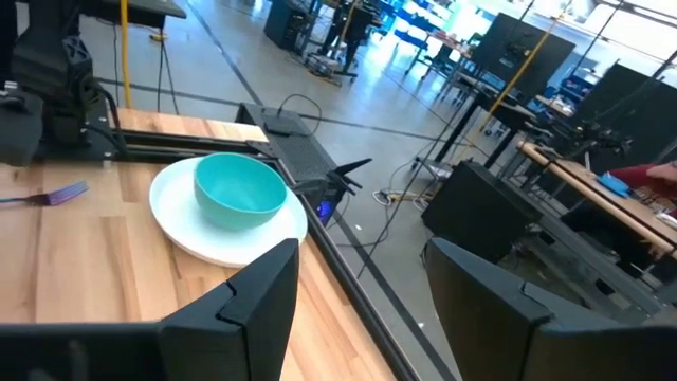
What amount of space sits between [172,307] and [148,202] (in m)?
0.20

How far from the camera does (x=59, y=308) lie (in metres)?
0.37

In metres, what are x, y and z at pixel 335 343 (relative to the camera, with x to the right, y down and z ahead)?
(-0.001, 0.212, 0.482)

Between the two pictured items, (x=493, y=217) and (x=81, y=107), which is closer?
(x=81, y=107)

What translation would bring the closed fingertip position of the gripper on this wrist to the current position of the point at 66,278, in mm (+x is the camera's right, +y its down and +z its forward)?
(-323, 81, 283)

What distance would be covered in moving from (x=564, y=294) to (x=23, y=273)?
3.15 meters

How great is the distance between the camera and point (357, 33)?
4600 millimetres

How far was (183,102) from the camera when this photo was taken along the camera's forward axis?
2682 mm

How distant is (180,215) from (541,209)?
8.077ft

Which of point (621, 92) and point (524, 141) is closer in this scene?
point (524, 141)

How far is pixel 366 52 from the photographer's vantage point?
5.37 m

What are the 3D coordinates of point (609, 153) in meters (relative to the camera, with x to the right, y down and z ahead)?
(2.365, -0.337, 2.932)

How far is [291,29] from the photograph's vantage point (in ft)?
16.16

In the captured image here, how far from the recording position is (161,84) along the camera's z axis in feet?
9.11

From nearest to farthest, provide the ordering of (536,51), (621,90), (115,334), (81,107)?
(115,334) → (81,107) → (536,51) → (621,90)

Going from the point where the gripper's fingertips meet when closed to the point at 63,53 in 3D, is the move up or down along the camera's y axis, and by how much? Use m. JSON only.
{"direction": "up", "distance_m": 0.198}

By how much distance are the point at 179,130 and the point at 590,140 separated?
296.0cm

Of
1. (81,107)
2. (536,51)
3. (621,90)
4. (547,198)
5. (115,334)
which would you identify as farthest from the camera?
(621,90)

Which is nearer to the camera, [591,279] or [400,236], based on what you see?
[400,236]

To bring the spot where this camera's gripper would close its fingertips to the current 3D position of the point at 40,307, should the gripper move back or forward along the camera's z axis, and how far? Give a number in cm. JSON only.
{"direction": "forward", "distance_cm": 25.0}

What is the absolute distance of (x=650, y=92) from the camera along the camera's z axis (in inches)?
126.79

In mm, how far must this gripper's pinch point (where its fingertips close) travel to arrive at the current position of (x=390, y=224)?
2369

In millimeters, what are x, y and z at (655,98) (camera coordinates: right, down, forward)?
(3011, -887, 3207)

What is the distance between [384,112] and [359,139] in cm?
136.8

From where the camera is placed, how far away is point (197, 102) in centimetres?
277.2

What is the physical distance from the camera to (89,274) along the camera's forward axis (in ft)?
1.34

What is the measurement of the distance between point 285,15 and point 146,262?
16.979 feet
